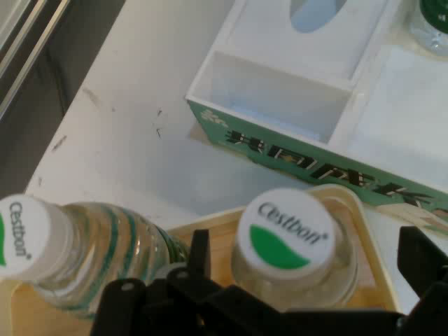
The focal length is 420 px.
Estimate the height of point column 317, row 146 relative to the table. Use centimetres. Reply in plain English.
Measured up from the table, point column 317, row 146 is at 7.9 centimetres.
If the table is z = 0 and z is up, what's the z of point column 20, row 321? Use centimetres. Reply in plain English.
Relative to the table, the height of point column 20, row 321 is 0.0 centimetres.
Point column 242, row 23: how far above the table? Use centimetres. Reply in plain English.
Relative to the table, the height of point column 242, row 23 is 8.0 centimetres.
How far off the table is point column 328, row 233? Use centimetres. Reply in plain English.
Point column 328, row 233 is 19.0 centimetres above the table.
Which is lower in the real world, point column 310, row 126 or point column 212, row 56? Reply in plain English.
The one that's lower is point column 310, row 126.
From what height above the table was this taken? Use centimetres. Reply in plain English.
The camera is 33.0 centimetres above the table.
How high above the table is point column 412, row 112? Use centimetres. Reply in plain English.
Relative to the table, the height of point column 412, row 112 is 0.0 centimetres.
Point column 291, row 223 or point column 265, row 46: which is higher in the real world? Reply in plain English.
Of point column 291, row 223 and point column 265, row 46, point column 291, row 223 is higher.
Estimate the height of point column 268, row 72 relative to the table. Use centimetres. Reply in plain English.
Relative to the table, the height of point column 268, row 72 is 7.3 centimetres.
